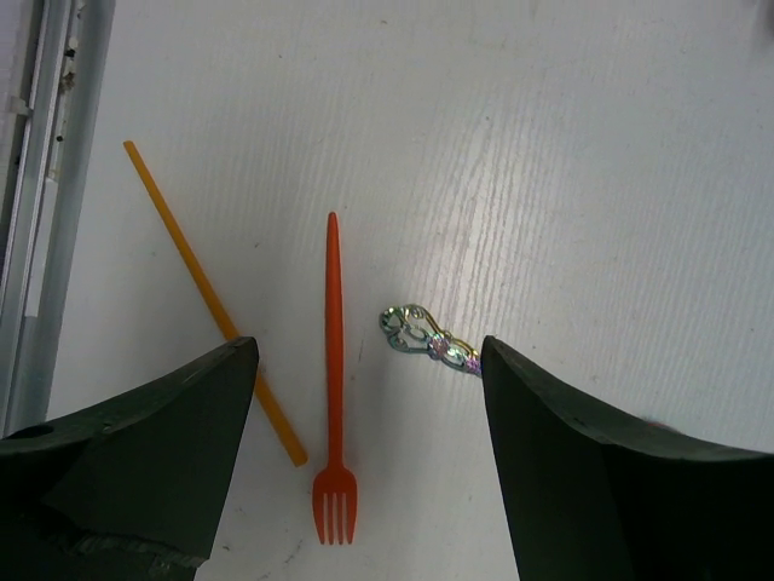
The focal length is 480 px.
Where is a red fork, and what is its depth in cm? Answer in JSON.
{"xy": [331, 375], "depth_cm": 24.9}
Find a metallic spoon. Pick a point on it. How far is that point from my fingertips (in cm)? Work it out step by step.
Where the fingertips would meet: at (367, 350), depth ~ 14.9 cm
Metallic spoon: at (426, 338), depth ~ 25.1 cm
Forward = object depth - fingertip depth = 25.1 - 14.9 = 10.2 cm
Right of the fingertips ~ 2.7 cm
Down from the fingertips ~ 0.5 cm
Straight-line distance = sqrt(forward**2 + right**2 + down**2) = sqrt(10.2**2 + 2.7**2 + 0.5**2) = 10.6 cm
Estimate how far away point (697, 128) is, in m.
0.250
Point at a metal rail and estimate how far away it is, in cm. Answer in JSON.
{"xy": [38, 180], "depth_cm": 24.2}
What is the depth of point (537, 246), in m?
0.251
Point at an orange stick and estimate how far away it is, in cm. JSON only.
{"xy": [212, 304], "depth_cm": 24.6}
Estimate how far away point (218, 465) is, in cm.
11.8
